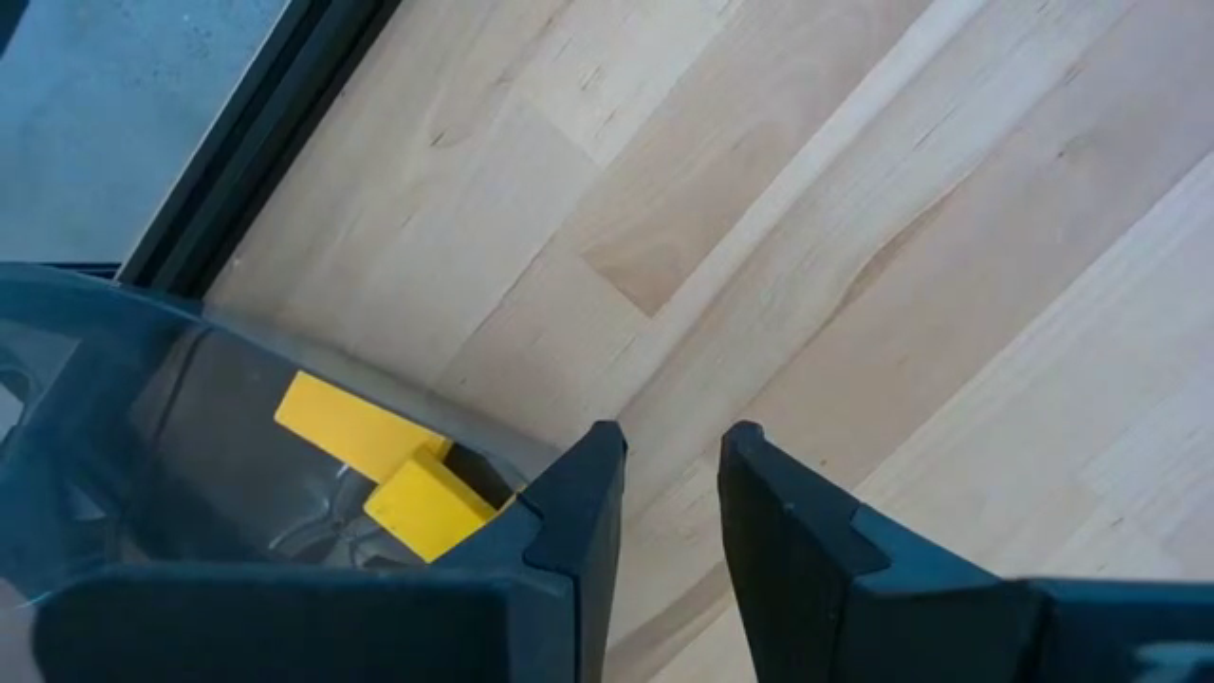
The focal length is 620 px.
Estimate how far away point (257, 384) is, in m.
0.25
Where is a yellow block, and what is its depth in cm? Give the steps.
Pixel: (365, 435)
Endpoints: (347, 464), (374, 405)
Apparent size = sqrt((374 - 347)^2 + (464 - 405)^2) = 65 px
Actual size ≈ 2.4 cm
Distance = focal length * actual size / apparent size = 620 * 2.4 / 65 = 22.9 cm
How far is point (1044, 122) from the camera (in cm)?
19.3
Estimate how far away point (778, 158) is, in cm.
20.9
